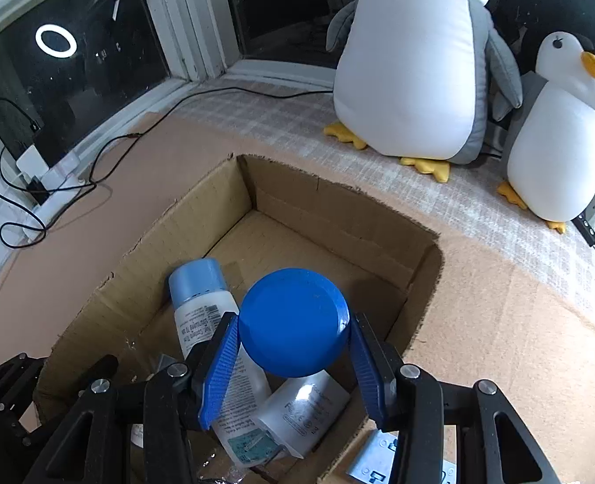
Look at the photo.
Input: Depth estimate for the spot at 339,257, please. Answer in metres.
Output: Depth: 0.208 metres.
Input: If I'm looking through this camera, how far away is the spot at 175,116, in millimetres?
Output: Approximately 389 millimetres.
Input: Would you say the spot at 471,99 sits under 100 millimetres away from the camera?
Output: No.
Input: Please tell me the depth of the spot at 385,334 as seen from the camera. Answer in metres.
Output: The camera is 0.169 metres from the spot at 385,334.
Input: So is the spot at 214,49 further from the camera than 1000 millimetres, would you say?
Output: No.
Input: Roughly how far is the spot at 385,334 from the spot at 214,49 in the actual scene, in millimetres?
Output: Roughly 559 millimetres.
